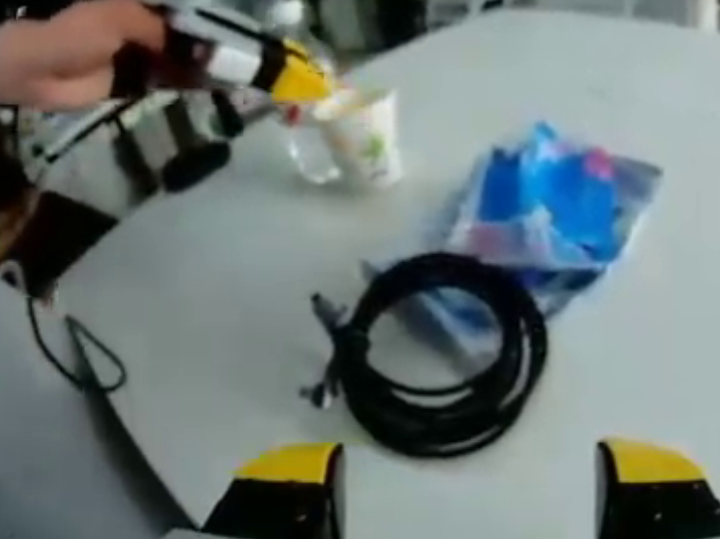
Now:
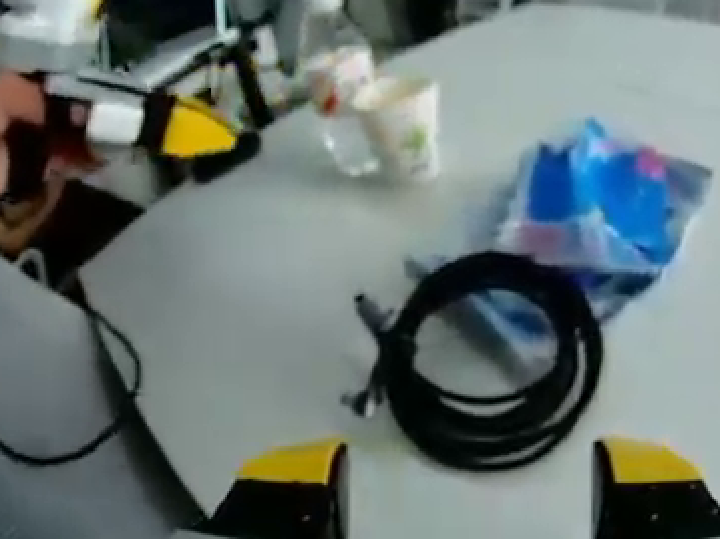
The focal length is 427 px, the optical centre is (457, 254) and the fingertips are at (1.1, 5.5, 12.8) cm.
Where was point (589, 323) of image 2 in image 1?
[534, 318]
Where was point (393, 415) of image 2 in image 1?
[348, 406]
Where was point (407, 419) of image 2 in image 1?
[361, 410]
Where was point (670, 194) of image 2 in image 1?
[619, 193]
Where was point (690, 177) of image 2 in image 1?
[640, 177]
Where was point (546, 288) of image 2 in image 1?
[490, 286]
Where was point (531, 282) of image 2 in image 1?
[477, 280]
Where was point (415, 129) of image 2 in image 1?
[372, 138]
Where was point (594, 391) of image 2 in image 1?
[537, 382]
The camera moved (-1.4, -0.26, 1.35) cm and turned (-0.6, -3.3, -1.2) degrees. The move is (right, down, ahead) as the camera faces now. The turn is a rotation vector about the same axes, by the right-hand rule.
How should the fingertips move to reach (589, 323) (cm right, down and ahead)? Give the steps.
In image 1: (534, 318)
Lens distortion: too large to triangulate
Depth ≈ 20.1 cm
Right of the camera ≈ 6.5 cm
Down from the camera ≈ 3.4 cm
From the fingertips = (right, down, depth) - fingertips = (6.5, 3.4, 20.1) - (1.1, 5.5, 12.8) = (5.4, -2.1, 7.3) cm
Would the fingertips close on that exact spot? no
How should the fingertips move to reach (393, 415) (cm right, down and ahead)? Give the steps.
In image 1: (348, 406)
Lens distortion: too large to triangulate
Depth ≈ 18.7 cm
Right of the camera ≈ -3.0 cm
Down from the camera ≈ 7.5 cm
From the fingertips = (right, down, depth) - fingertips = (-3.0, 7.5, 18.7) - (1.1, 5.5, 12.8) = (-4.1, 2.0, 5.9) cm
Would the fingertips close on that exact spot? no
